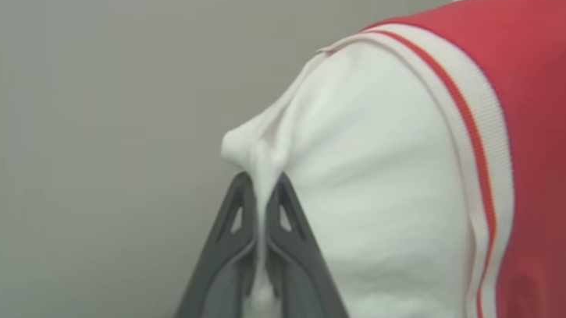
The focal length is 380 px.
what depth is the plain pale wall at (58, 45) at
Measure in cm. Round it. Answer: About 41 cm from the camera.
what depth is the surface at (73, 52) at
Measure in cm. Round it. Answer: About 42 cm from the camera.
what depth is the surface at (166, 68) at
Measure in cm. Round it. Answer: About 48 cm from the camera.
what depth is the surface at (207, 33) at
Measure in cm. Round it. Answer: About 48 cm from the camera.
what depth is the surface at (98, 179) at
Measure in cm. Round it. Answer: About 51 cm from the camera.
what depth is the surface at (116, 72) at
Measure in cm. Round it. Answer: About 45 cm from the camera.
